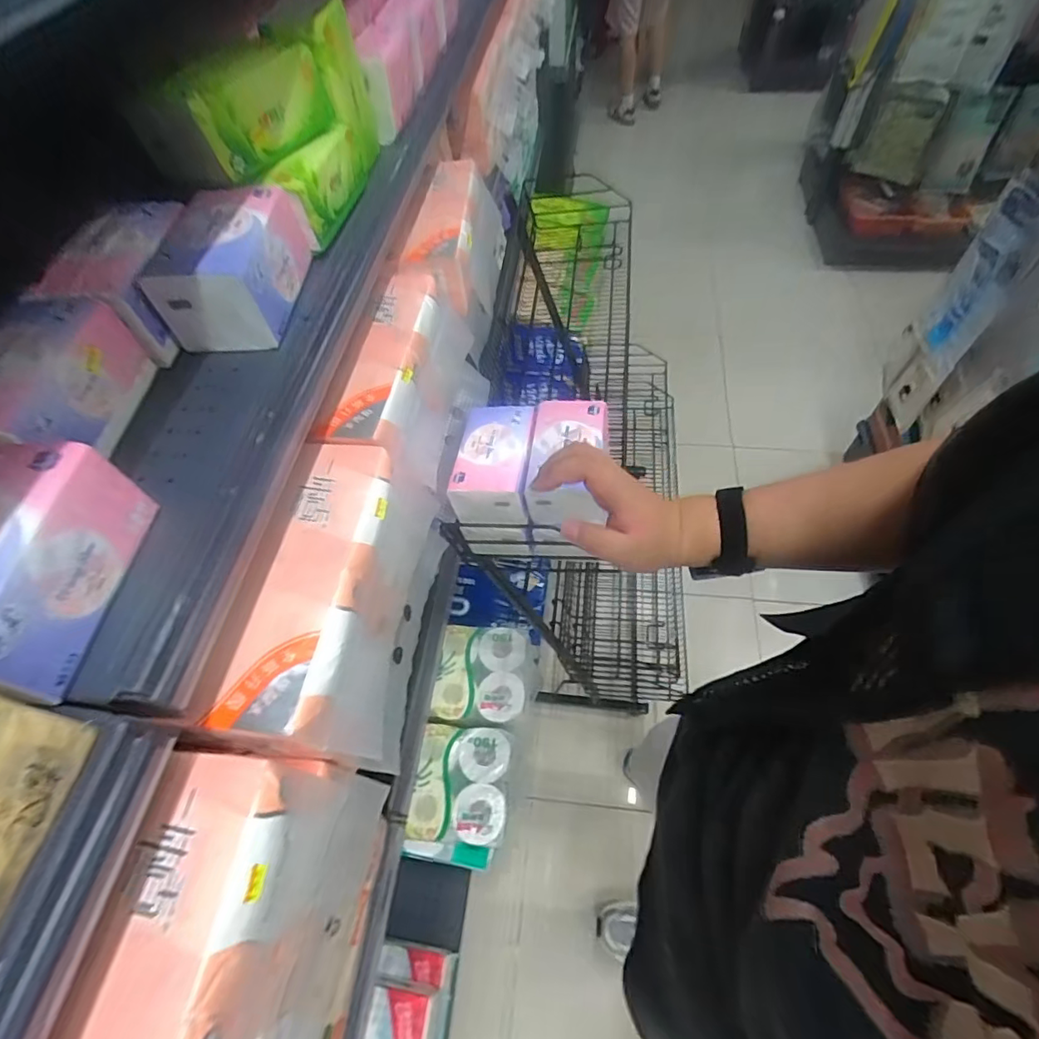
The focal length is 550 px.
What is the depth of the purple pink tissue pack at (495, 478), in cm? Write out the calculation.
Edges: (489, 406), (484, 545)
Actual size ≈ 18.4 cm
Apparent size = √((489 - 484)² + (545 - 406)²) = 139 px
Distance = focal length × actual size / apparent size = 550 × 18.4 / 139 = 72.8 cm
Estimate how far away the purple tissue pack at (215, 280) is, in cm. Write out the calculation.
Edges: (142, 269), (309, 269)
Actual size ≈ 15.4 cm
Apparent size = 309 - 142 = 167 px
Distance = focal length × actual size / apparent size = 550 × 15.4 / 167 = 50.7 cm
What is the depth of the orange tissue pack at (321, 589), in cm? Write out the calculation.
Edges: (354, 444), (290, 749)
Actual size ≈ 31.7 cm
Apparent size = √((354 - 290)² + (749 - 444)²) = 312 px
Distance = focal length × actual size / apparent size = 550 × 31.7 / 312 = 55.9 cm
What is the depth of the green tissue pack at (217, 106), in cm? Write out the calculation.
Edges: (152, 160), (316, 61)
Actual size ≈ 18.8 cm
Apparent size = √((316 - 152)² + (160 - 61)²) = 192 px
Distance = focal length × actual size / apparent size = 550 × 18.8 / 192 = 53.9 cm
